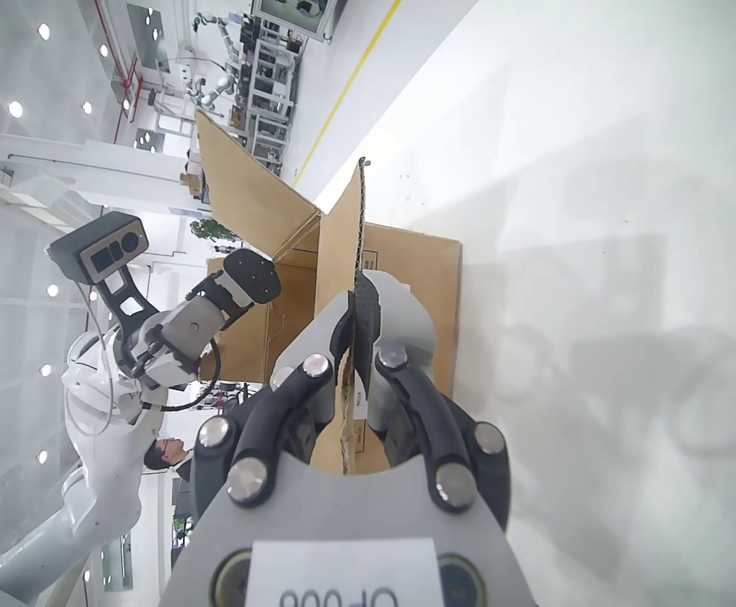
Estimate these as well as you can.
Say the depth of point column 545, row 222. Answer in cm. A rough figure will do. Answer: I'd say 22 centimetres.
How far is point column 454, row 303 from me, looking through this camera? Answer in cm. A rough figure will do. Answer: Depth: 29 centimetres.
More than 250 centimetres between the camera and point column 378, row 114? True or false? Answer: false
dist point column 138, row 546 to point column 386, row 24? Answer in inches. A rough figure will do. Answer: My estimate is 350 inches.
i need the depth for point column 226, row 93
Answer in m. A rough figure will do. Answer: The depth is 4.32 metres.
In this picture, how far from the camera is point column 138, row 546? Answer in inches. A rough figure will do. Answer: Its depth is about 196 inches.
